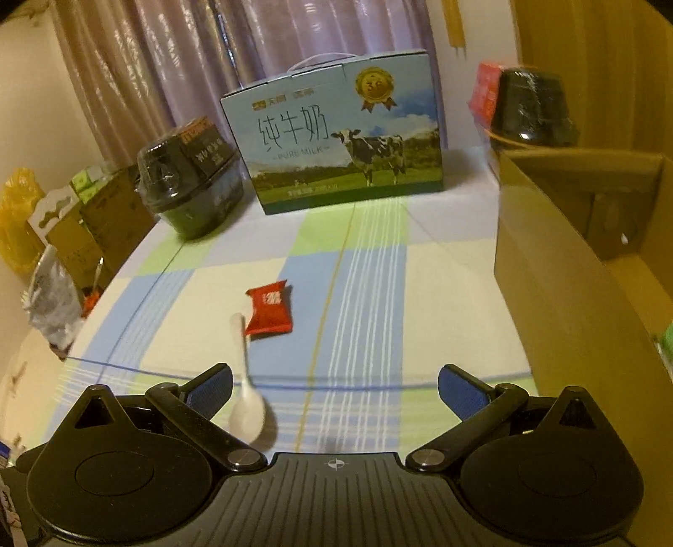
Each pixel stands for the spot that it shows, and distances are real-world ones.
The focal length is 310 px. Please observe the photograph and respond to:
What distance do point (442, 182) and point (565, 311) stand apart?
0.995 ft

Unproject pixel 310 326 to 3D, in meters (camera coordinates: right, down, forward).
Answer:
(-0.023, 0.033, 0.296)

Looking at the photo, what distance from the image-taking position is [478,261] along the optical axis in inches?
11.91

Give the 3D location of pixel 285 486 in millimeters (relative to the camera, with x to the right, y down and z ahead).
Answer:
(-9, 35, 49)

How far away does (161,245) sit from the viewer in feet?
1.653

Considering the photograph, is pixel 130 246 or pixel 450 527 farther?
pixel 130 246

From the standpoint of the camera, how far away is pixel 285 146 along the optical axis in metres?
0.388

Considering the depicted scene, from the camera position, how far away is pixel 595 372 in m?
0.110

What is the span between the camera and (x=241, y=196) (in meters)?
0.547

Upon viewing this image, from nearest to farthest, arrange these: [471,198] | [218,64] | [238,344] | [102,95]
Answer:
[238,344]
[471,198]
[218,64]
[102,95]

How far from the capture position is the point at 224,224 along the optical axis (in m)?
0.494

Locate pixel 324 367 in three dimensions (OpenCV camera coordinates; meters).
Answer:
(-0.010, 0.064, 0.261)

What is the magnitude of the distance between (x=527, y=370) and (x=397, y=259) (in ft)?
0.586

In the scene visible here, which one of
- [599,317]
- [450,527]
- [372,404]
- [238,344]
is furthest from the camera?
[238,344]

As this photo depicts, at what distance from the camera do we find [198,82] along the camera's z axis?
108.7 centimetres

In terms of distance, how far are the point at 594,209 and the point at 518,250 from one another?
0.112 meters

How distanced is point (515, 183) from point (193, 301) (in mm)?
366

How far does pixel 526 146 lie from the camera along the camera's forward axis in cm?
29.0

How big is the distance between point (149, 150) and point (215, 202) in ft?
0.464

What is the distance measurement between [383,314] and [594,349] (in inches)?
7.60

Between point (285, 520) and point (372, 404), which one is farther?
point (372, 404)

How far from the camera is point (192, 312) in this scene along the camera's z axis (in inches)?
13.94

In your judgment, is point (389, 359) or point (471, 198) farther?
point (471, 198)
